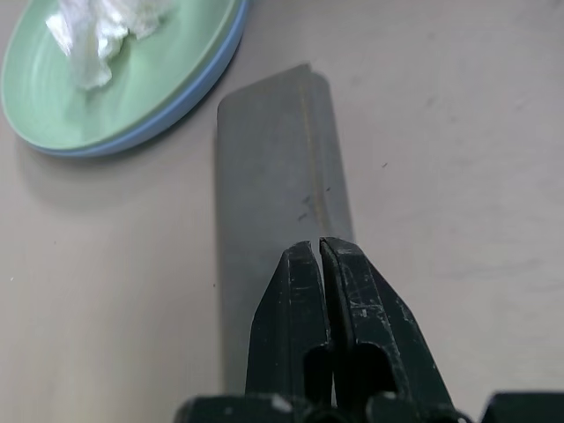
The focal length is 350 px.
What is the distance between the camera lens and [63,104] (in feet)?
0.780

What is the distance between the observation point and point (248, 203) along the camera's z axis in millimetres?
148

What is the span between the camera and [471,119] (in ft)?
0.531

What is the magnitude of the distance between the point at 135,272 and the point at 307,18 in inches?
7.00

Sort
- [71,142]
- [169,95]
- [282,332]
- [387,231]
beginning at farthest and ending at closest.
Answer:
[71,142]
[169,95]
[387,231]
[282,332]

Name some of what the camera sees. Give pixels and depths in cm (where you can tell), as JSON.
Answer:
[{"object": "light blue plate", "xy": [198, 92], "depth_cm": 19.2}, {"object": "mint green plate", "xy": [98, 98], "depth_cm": 23.6}, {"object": "crumpled white tissue", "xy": [101, 31]}]

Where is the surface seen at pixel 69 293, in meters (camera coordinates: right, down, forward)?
(-0.128, 0.047, 0.206)

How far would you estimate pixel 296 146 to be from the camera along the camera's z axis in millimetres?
153

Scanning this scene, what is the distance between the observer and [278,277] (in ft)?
0.249

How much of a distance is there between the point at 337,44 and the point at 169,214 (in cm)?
13.4

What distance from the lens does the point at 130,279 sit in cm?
19.3

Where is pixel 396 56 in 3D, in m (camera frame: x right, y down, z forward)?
(0.060, -0.084, 0.183)

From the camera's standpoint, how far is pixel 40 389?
194 mm

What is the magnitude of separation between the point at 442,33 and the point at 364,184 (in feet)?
0.307

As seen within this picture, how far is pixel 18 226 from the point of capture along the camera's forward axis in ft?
0.777

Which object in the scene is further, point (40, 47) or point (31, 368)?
point (40, 47)

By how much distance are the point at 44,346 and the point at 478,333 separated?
22.9 centimetres

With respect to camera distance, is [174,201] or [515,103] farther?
[174,201]
